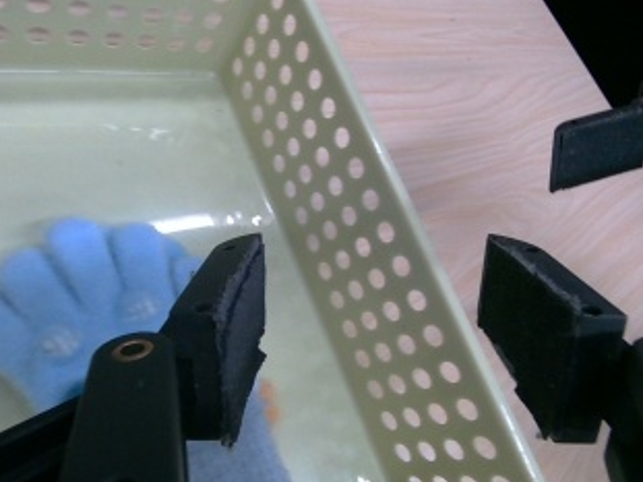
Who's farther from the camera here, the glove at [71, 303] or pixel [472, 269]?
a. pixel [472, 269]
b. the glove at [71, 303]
a. pixel [472, 269]
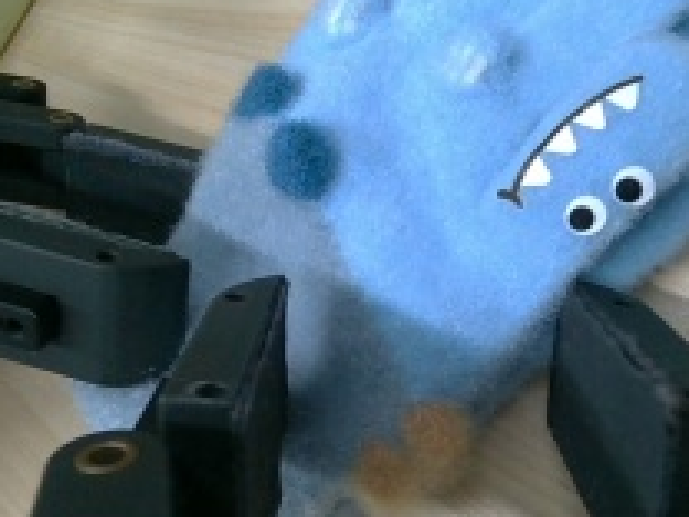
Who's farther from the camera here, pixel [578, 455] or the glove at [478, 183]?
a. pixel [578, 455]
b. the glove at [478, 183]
b. the glove at [478, 183]
